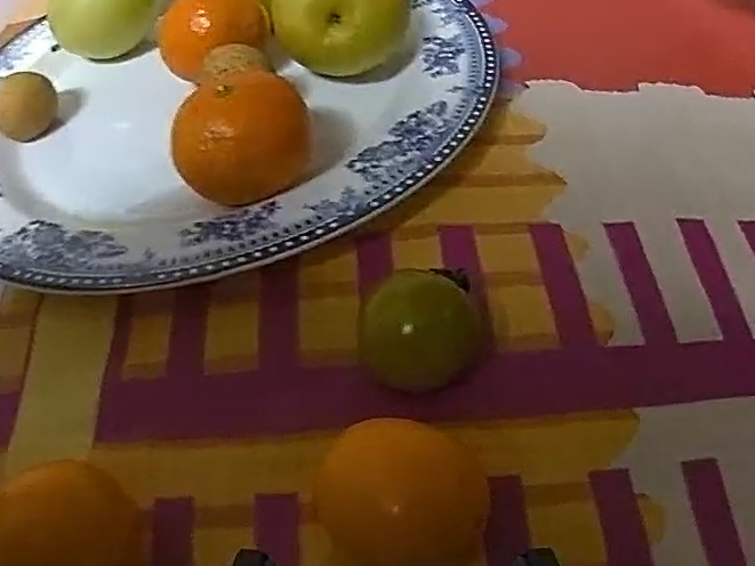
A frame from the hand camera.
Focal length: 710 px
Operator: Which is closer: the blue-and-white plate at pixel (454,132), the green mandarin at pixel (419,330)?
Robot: The green mandarin is nearer the lens.
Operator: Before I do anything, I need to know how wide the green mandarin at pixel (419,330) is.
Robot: I'd estimate 2.9 cm.
